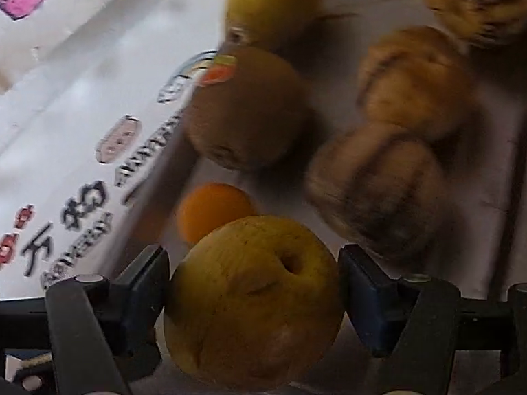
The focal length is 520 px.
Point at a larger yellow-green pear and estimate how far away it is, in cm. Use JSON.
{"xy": [255, 303], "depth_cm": 11.2}
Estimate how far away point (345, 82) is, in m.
0.264
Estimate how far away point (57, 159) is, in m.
0.383
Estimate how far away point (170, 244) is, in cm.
25.9
